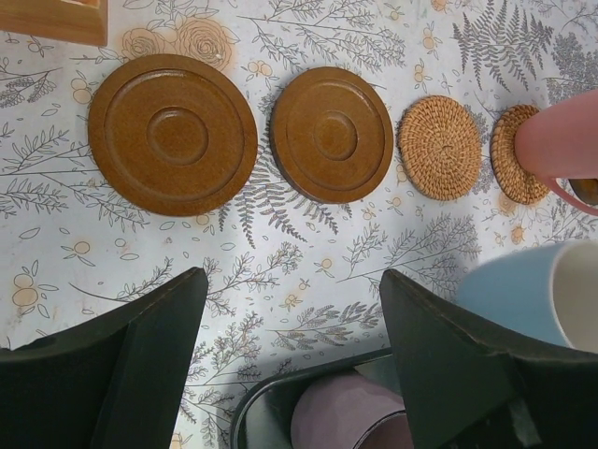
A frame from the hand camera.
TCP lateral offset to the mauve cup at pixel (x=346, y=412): Right by 0.033 meters
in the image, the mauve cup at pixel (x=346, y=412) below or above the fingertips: Below
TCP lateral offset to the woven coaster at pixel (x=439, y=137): Right by 0.134 meters
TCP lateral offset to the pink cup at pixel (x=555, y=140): Right by 0.240 meters
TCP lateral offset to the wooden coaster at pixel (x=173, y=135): Left by 0.083 meters
